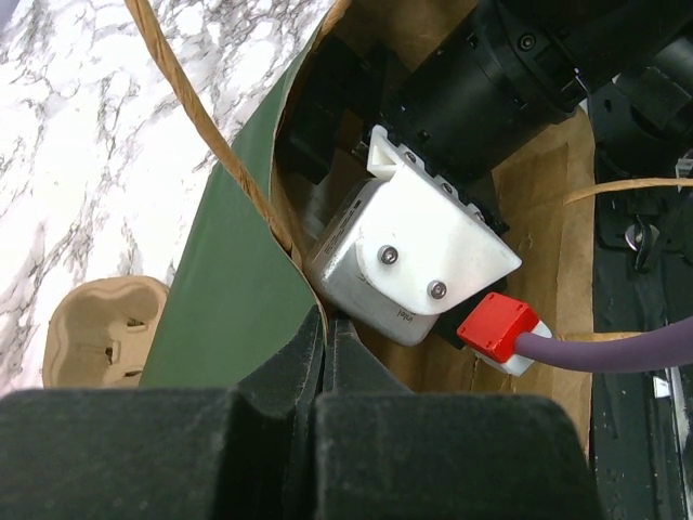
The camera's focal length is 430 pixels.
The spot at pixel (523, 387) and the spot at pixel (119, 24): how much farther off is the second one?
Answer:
37.1 cm
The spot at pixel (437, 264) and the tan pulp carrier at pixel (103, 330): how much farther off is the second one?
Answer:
23.9 cm
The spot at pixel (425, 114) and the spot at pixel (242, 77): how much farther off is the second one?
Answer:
32.6 cm
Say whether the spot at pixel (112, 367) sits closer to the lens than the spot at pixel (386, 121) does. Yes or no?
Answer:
no
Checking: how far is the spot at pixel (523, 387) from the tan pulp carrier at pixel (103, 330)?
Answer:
34.4 cm
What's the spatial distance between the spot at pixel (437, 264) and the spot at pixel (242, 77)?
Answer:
46.0 cm
